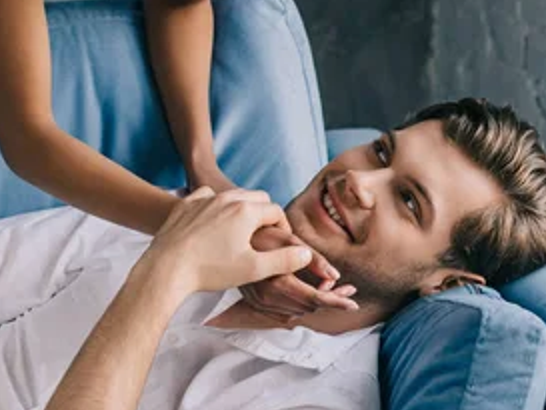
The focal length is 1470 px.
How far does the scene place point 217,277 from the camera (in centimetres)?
168

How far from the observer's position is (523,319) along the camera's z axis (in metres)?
1.68

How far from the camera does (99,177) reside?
186 centimetres

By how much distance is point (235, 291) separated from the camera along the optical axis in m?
1.92

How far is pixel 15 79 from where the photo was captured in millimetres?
1866

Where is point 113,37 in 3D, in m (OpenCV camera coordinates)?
(-0.25, -0.26, 2.28)

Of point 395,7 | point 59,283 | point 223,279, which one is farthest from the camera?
point 395,7

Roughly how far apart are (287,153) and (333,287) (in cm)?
50

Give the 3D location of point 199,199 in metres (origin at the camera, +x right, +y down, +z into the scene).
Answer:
(-0.09, -0.01, 1.74)

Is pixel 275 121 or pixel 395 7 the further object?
pixel 395 7

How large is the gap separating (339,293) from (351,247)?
13 centimetres

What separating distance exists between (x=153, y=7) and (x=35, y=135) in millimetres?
433

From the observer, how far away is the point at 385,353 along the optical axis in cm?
187

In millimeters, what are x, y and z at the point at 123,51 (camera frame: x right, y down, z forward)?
(-234, -240, 2276)

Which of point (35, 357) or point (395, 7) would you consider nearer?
point (35, 357)

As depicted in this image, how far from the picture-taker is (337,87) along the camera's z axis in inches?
141

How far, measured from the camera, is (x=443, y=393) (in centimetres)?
168

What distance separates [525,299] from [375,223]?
0.21m

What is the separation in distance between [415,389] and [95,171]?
0.49 m

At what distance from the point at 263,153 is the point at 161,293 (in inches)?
25.9

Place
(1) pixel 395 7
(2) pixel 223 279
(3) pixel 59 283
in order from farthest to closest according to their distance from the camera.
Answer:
(1) pixel 395 7, (3) pixel 59 283, (2) pixel 223 279

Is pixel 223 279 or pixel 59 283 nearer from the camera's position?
pixel 223 279

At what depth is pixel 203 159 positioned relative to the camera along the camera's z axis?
2177 millimetres
